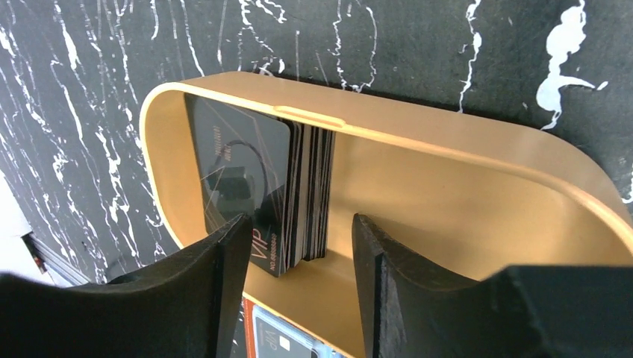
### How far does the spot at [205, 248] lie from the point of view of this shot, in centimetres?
It's about 10 centimetres away.

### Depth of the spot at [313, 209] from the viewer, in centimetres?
That's 15 centimetres.

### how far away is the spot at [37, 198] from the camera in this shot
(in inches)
That's 18 inches.

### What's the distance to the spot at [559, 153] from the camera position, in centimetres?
Approximately 8 centimetres.

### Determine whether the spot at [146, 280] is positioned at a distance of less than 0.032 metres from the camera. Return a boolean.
false

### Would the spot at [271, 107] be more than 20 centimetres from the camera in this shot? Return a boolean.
false

